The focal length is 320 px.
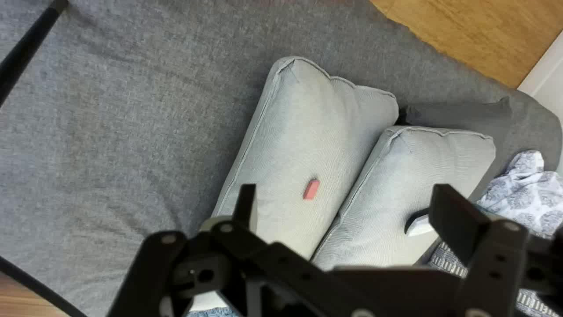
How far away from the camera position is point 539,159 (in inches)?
43.41

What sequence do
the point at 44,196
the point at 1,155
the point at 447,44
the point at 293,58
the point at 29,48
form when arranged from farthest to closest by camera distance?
the point at 447,44 > the point at 44,196 > the point at 1,155 > the point at 293,58 > the point at 29,48

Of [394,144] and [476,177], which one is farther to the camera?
[476,177]

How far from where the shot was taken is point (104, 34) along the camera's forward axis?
63.0cm

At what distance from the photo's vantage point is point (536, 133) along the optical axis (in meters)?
1.058

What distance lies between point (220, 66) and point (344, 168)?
1.161 ft

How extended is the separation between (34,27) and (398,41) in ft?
2.352

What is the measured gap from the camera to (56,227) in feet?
2.668

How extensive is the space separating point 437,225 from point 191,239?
113 mm

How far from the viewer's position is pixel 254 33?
68.6 centimetres

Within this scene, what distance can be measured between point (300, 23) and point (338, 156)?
0.299m

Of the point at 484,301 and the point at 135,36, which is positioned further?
the point at 135,36

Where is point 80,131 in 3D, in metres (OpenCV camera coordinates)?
(-0.447, -0.064, 0.711)

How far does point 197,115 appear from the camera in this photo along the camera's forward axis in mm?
753

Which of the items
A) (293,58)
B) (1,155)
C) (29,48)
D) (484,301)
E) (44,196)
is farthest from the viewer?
(44,196)

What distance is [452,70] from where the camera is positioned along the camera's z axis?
2.687ft

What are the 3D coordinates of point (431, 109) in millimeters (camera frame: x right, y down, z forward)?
(360, -124, 789)

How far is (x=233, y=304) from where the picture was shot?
0.108 meters

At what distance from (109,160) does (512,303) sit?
831mm

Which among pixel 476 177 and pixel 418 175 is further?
pixel 476 177

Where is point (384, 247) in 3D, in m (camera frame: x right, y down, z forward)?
(0.233, 0.201, 0.750)

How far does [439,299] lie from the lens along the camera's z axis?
0.084 meters

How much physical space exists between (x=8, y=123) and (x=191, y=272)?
77.6cm
